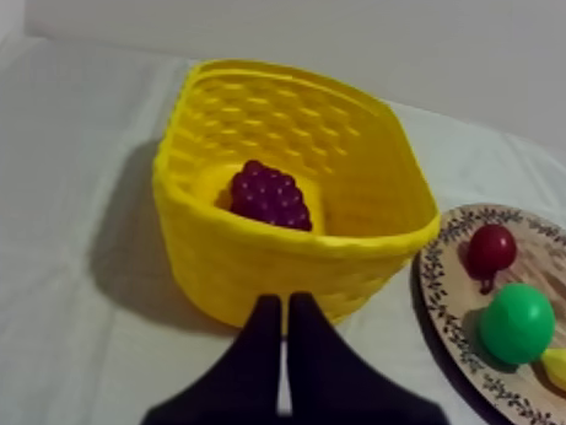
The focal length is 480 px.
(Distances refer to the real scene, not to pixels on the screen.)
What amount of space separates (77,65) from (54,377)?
1.475 ft

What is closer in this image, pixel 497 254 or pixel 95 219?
pixel 95 219

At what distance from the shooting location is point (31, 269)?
32.5 centimetres

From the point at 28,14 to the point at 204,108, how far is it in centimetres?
41.3

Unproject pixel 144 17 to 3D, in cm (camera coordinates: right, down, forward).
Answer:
(-19.8, -28.0, 62.2)

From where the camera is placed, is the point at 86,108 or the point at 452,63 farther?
the point at 452,63

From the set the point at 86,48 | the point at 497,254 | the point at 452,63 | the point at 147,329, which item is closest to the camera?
the point at 147,329

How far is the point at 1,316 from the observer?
0.944 feet

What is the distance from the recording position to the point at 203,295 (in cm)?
31.5

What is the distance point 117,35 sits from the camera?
632 millimetres

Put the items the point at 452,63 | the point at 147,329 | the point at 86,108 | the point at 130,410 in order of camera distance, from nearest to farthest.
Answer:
the point at 130,410, the point at 147,329, the point at 86,108, the point at 452,63

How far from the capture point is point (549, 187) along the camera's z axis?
25.34 inches

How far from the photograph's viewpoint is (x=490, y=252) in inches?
16.78

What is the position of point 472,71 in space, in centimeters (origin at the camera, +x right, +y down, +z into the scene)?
(29.9, -22.1, 68.4)

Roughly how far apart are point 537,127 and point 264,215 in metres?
0.62

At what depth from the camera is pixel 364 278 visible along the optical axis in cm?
29.2

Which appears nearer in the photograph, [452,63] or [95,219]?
[95,219]

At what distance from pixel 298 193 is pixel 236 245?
0.472 feet

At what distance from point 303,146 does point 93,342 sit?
0.28 m

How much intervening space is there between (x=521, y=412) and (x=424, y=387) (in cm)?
8.6

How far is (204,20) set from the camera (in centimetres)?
63.0

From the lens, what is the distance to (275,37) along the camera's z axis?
650mm

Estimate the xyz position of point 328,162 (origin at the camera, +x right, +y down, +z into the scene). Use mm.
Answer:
(46, -50, 477)
